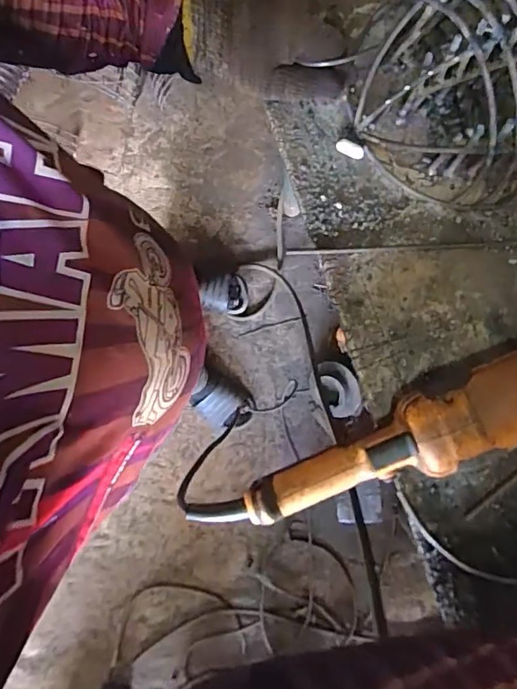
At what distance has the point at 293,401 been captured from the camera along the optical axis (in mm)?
1326

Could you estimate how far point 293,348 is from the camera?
1310 millimetres

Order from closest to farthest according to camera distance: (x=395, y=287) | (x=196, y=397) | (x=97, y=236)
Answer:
(x=97, y=236) < (x=395, y=287) < (x=196, y=397)

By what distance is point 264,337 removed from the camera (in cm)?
132.3

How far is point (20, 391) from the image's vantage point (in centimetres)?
27.5

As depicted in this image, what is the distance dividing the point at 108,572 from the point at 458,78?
4.487 feet

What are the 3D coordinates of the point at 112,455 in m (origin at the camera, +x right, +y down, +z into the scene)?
(-0.091, 0.062, 0.354)

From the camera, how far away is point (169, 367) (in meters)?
0.367

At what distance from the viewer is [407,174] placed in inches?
16.68

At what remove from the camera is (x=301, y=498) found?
15.61 inches

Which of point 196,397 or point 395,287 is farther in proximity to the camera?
point 196,397

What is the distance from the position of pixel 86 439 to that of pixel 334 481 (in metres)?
0.177

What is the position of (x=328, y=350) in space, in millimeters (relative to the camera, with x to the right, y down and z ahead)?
(184, -9, 1279)

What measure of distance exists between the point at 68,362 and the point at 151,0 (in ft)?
0.914

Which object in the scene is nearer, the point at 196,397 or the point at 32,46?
the point at 32,46

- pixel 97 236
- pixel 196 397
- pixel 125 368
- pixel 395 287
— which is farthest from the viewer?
pixel 196 397

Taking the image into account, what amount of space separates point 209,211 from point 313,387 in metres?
0.539

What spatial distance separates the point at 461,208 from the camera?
420 millimetres

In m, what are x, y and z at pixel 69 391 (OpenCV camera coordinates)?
(-0.104, 0.019, 0.302)

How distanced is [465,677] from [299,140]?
375 millimetres

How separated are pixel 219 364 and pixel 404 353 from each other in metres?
0.941

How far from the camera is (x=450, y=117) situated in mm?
414

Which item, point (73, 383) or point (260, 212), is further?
point (260, 212)
